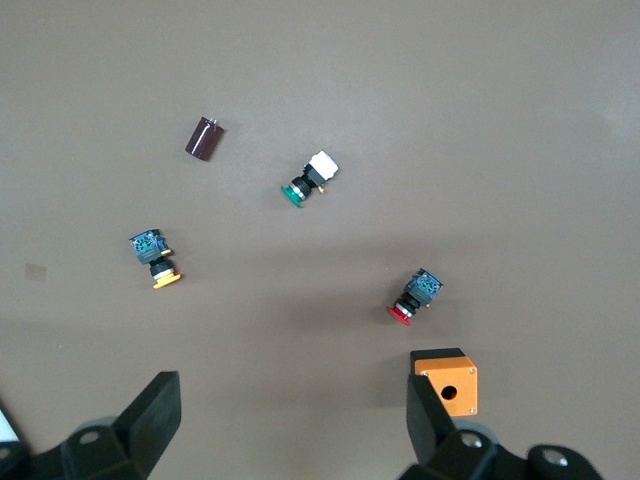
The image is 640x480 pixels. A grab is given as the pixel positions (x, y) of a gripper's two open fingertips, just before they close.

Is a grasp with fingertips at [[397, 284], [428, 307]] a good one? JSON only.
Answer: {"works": true}

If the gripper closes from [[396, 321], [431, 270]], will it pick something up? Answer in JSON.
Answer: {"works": true}

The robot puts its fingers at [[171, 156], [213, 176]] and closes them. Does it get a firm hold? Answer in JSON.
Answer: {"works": false, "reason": "misses"}

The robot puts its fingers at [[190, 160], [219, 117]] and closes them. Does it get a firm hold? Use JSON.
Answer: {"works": true}

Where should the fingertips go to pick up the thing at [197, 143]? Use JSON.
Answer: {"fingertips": [[190, 130], [221, 149]]}

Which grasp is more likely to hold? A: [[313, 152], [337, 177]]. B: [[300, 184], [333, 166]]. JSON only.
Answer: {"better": "A", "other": "too_narrow"}

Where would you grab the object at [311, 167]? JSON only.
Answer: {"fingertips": [[296, 164], [326, 196]]}

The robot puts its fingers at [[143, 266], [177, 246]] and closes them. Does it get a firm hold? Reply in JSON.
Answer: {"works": true}

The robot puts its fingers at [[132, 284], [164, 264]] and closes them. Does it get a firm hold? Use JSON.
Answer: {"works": false, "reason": "finger_hits_object"}

